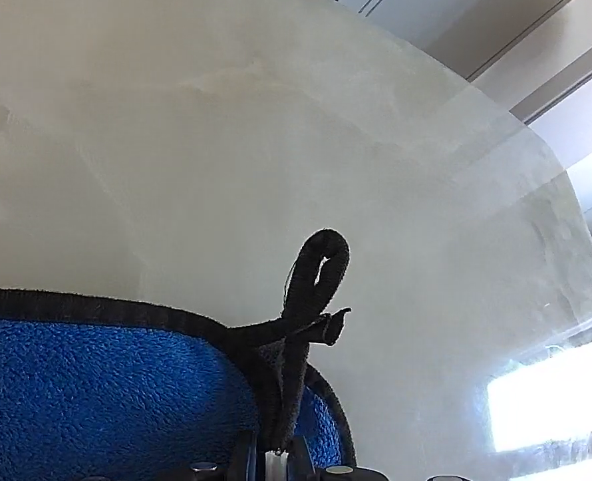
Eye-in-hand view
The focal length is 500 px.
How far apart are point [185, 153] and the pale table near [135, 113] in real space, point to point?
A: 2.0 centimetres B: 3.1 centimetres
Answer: B
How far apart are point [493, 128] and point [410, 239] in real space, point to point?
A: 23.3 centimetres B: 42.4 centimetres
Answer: A
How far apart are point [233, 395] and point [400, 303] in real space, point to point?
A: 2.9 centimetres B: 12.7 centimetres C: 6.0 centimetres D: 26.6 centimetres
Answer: B
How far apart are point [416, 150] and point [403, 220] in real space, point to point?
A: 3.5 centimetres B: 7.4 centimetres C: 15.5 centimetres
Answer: B
